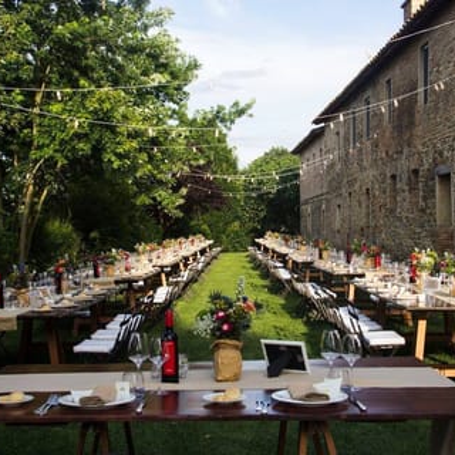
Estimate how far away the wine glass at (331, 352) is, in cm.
351.0
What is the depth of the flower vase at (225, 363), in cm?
352.0
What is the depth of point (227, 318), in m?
3.568
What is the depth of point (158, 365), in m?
3.533
